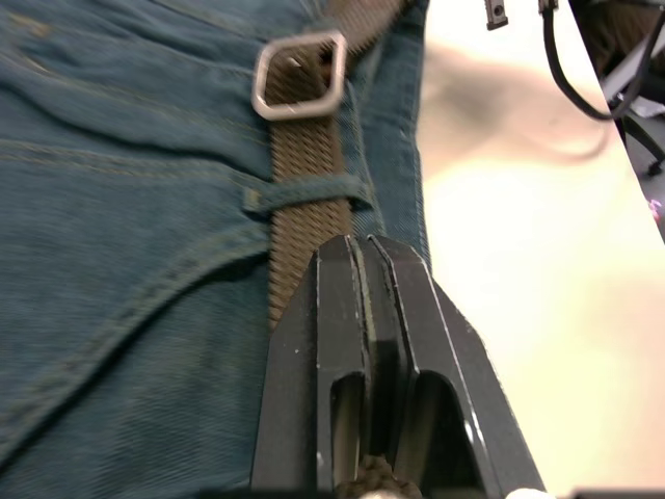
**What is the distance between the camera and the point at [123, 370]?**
10.7cm

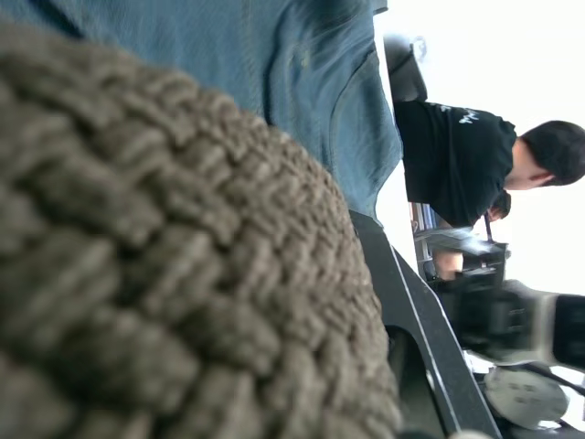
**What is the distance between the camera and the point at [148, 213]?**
4.3cm

